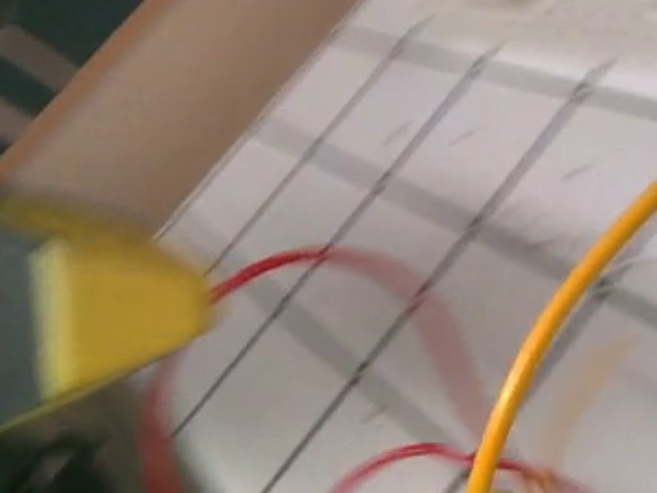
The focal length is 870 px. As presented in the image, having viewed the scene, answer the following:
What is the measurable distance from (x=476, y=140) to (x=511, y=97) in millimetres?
35

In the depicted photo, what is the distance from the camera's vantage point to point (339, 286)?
51.8 centimetres

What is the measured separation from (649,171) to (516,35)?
153 millimetres

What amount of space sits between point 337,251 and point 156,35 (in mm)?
311

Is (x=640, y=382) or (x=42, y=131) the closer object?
(x=640, y=382)

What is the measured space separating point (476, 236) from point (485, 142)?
71mm

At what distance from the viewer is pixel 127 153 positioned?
2.507 ft

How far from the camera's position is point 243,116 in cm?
79.9

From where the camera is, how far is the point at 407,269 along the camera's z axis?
1.594 feet

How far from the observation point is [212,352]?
566 millimetres

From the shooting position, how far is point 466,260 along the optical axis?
1.500 feet

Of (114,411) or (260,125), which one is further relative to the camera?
(260,125)

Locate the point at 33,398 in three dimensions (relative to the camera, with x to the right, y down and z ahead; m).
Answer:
(-0.066, 0.034, 0.206)

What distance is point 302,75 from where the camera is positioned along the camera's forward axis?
722 mm

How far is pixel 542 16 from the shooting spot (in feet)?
1.54

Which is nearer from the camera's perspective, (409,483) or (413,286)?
(409,483)

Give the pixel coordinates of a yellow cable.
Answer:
[623, 238]

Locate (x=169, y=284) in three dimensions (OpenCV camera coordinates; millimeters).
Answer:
(-37, 9, 211)
